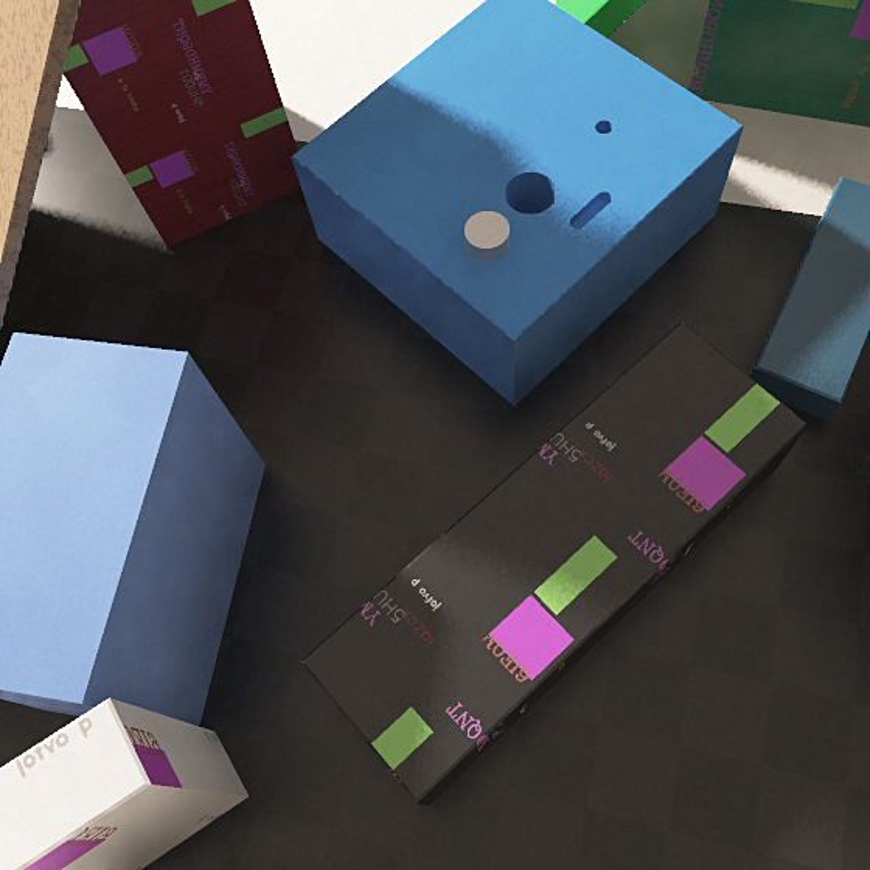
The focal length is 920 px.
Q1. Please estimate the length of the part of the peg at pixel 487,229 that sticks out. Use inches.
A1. 0.3

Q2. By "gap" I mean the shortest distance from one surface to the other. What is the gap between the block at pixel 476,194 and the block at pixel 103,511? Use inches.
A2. 2.9

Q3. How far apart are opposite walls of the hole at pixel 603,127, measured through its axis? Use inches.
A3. 0.2

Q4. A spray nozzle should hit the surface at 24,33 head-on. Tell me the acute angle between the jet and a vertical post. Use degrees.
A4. 53

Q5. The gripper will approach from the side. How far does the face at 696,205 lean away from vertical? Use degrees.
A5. 0

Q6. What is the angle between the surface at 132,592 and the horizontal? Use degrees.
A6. 90

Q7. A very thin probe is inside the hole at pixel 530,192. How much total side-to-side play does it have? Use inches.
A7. 0.7

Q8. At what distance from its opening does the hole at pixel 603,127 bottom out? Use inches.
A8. 0.2

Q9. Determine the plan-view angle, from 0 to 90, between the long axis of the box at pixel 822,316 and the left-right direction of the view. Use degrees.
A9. 62

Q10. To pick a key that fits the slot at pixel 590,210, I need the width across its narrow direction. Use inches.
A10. 0.2

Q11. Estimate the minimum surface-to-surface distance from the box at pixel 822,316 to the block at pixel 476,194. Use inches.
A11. 1.4

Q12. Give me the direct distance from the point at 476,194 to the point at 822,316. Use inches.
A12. 4.8

